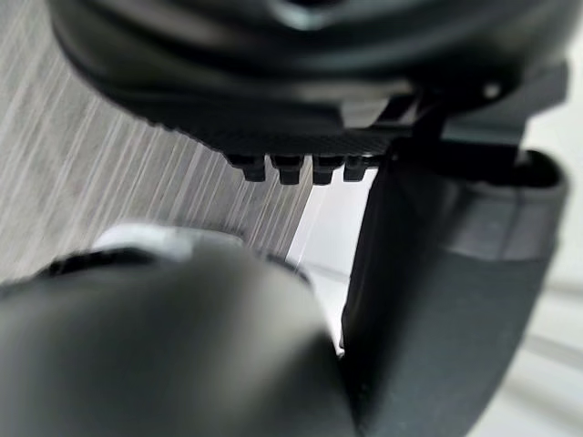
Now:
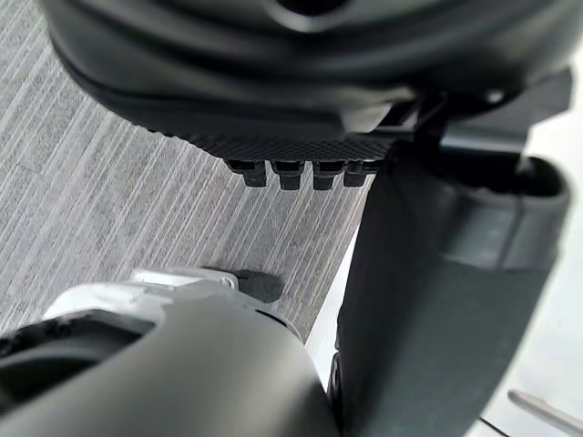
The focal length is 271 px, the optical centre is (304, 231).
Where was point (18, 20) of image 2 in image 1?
out of view
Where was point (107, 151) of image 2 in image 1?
[38, 103]
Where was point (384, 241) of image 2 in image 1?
on the gripper
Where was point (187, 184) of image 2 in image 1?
[133, 138]
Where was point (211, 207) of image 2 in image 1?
[164, 162]
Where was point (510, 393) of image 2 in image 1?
hidden
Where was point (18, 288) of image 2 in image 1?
out of view
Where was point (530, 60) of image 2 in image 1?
on the gripper
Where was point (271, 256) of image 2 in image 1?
[232, 211]
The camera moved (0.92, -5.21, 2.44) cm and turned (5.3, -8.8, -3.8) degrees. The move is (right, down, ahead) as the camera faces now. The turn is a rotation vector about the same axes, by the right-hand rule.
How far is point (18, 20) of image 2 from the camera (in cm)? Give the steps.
In image 1: out of view, so can't triangulate
Estimated depth ≈ 53.2 cm
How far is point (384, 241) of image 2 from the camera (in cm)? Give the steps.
In image 1: it moves with the camera, so can't triangulate
Estimated depth ≈ 5.5 cm
